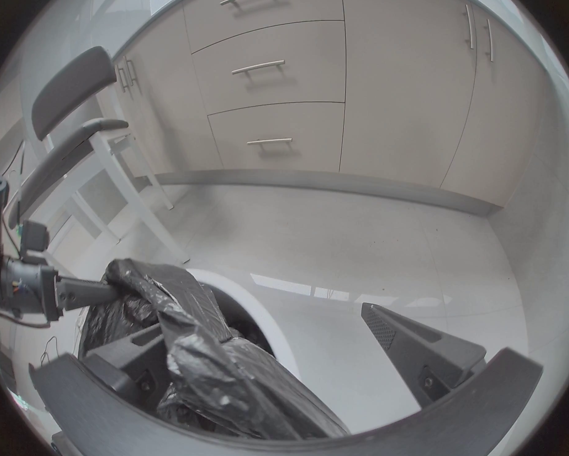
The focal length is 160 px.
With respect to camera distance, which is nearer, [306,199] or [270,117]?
[270,117]

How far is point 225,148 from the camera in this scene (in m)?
0.536

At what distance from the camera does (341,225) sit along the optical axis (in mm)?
496

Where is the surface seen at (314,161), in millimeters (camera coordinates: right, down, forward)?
(101, -219, 500)

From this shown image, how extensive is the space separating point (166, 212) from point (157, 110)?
45.5 centimetres

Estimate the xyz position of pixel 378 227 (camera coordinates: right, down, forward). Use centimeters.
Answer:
(30.6, 0.0, 47.5)

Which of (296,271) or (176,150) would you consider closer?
(296,271)

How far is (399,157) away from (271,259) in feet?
1.628

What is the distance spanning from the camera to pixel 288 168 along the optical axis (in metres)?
0.543

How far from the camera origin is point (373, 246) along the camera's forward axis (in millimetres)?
431

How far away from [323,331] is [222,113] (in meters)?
0.682

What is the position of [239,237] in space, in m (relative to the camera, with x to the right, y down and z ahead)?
(-0.145, 0.031, 0.503)

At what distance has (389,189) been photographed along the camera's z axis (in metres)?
0.536

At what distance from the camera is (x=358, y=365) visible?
0.796 feet

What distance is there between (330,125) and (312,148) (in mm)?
91

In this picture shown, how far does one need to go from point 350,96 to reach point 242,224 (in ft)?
1.673

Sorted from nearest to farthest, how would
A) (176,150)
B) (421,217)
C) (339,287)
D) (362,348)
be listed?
(362,348) → (339,287) → (421,217) → (176,150)

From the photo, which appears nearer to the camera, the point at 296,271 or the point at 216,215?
the point at 296,271

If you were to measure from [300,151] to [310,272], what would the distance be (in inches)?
14.70

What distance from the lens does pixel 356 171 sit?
48.4 cm

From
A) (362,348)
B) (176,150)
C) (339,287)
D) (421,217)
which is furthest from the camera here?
(176,150)

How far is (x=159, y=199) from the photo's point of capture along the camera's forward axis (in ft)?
2.452

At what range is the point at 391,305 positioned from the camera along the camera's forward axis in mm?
314
